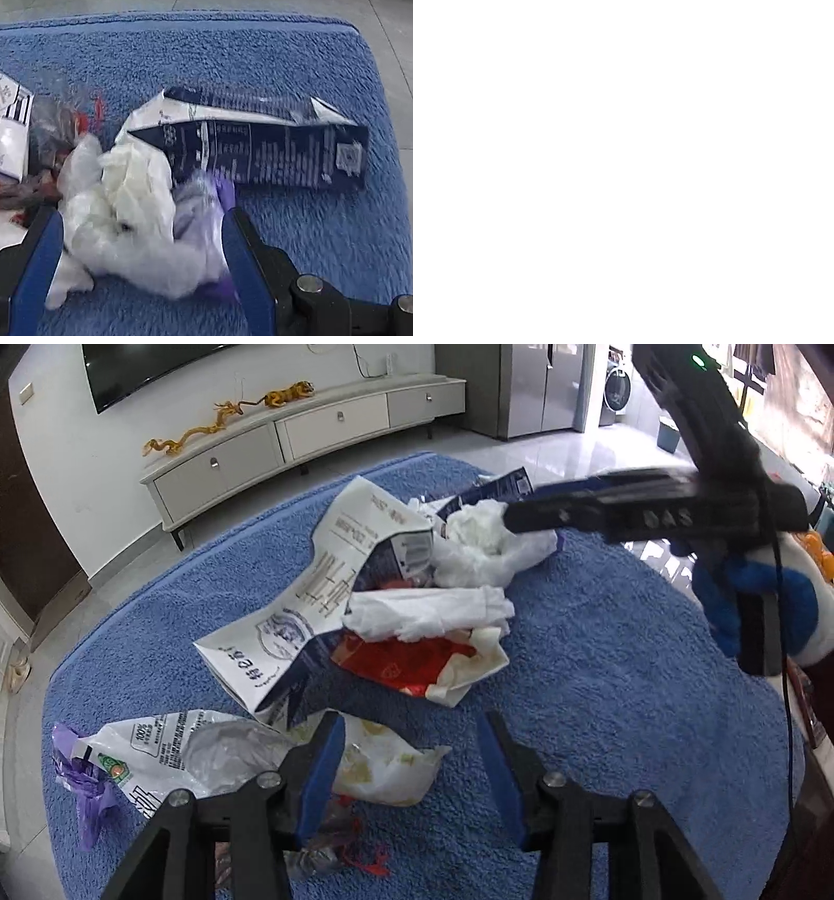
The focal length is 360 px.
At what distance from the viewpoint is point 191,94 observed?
0.210 m

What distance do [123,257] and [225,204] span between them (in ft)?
0.175

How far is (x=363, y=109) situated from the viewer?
226 mm

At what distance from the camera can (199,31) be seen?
0.297m

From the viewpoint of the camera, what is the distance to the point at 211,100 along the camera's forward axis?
0.208 meters

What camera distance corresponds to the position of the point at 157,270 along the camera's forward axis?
0.142 metres

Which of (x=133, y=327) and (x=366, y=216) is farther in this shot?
(x=366, y=216)

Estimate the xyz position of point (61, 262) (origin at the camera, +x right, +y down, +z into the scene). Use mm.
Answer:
(-67, 47, 156)

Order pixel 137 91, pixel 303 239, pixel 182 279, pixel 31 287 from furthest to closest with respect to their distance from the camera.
pixel 137 91 > pixel 303 239 > pixel 182 279 > pixel 31 287

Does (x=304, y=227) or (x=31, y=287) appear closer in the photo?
(x=31, y=287)

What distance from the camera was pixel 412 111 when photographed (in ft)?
2.826

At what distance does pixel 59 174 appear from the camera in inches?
7.14

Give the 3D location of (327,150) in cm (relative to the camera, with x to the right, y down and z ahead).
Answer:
(6.2, -0.7, 17.6)

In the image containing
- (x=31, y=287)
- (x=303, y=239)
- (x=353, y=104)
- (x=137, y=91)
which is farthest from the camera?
(x=137, y=91)

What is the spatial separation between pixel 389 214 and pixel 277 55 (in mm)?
151

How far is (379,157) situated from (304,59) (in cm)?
10.3

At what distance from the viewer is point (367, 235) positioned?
17.2cm

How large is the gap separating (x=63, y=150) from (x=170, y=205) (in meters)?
0.082

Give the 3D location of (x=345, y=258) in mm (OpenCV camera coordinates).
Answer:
(70, 46, 166)

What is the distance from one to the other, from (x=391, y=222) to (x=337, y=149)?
0.169 ft

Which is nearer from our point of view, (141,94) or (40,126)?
(40,126)

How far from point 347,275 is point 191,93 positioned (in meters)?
0.135

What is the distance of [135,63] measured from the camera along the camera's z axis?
276 millimetres
